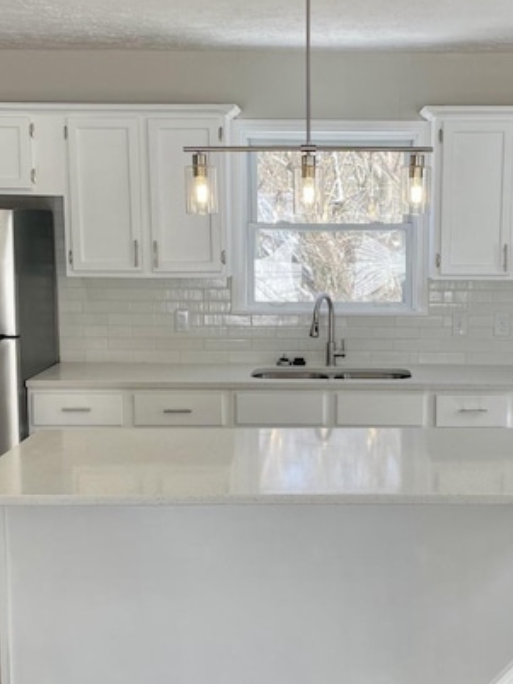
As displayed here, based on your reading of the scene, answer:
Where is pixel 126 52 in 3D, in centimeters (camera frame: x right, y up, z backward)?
(-61, 138, -498)

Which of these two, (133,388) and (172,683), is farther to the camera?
(133,388)

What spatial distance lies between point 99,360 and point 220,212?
1004 mm

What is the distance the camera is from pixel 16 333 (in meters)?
4.56

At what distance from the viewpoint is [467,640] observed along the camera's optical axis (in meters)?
2.86

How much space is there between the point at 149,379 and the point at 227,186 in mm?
1027

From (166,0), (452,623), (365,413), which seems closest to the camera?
(452,623)

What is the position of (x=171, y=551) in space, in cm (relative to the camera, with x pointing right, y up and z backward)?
(-24, -60, -290)

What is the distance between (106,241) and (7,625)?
227 cm

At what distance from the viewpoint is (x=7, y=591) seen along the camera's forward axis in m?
2.92

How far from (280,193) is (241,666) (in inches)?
110

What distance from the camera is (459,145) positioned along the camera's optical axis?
15.3ft

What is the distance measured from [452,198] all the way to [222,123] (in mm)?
1115

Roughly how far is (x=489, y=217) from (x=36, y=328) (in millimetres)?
2162

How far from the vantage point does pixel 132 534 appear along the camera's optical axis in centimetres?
291

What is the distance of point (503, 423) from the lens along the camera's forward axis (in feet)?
14.7

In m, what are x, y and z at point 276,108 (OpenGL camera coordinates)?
(0.10, 1.13, -5.00)

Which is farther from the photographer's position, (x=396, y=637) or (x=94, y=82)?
(x=94, y=82)

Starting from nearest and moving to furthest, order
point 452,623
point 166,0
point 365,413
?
1. point 452,623
2. point 166,0
3. point 365,413

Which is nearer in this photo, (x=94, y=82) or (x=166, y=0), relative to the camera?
(x=166, y=0)

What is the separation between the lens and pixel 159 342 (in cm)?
515

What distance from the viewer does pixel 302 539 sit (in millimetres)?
2886

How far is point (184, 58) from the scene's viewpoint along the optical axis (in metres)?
4.99
